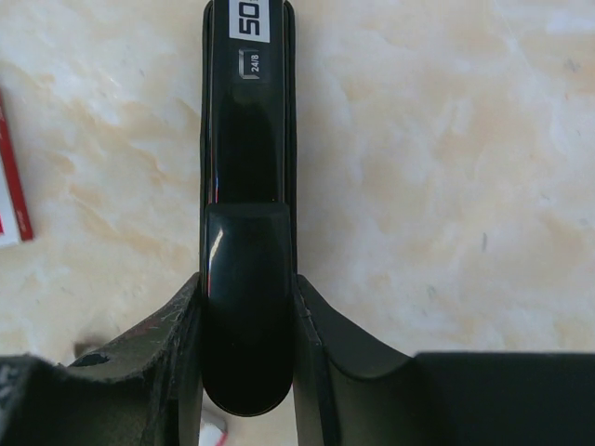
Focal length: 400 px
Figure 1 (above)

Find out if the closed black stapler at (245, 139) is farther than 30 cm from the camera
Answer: No
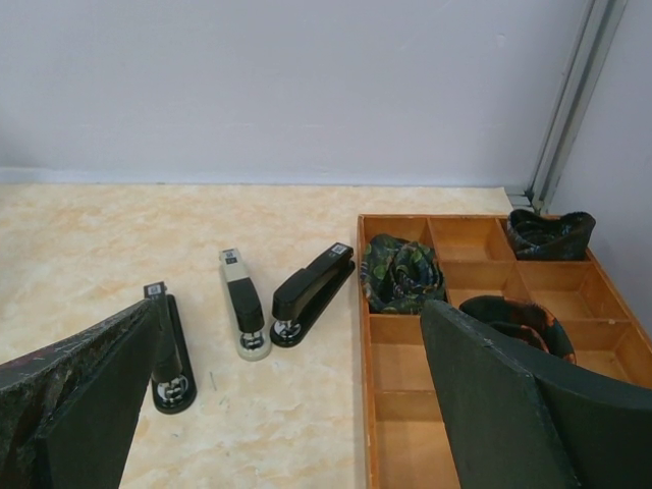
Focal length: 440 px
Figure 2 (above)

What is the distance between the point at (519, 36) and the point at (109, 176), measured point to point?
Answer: About 68.4 cm
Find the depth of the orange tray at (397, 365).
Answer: About 44.6 cm
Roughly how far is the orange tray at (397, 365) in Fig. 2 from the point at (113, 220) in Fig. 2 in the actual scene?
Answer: About 47.3 cm
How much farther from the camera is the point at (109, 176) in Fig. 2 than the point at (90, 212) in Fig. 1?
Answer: 59.8 cm
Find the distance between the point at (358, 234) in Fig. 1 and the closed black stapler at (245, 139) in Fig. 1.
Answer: About 7.2 cm
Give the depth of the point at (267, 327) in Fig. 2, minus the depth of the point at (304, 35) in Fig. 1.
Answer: 31.5 cm
